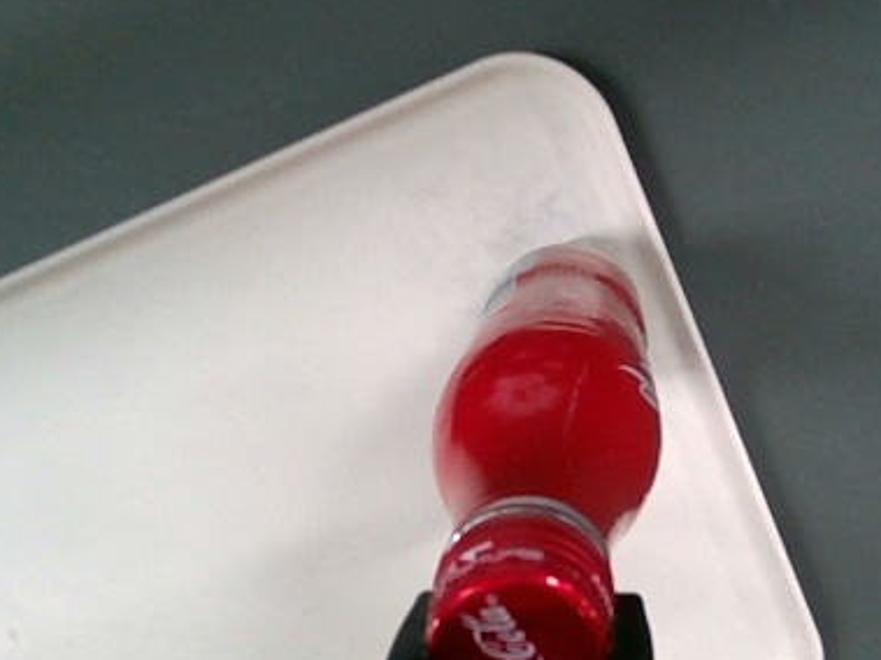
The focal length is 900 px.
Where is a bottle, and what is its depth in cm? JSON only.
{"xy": [547, 419], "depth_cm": 17.7}
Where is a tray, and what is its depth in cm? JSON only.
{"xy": [170, 454], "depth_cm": 33.3}
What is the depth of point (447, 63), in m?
0.30
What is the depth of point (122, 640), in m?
0.35
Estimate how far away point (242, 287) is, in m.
0.32
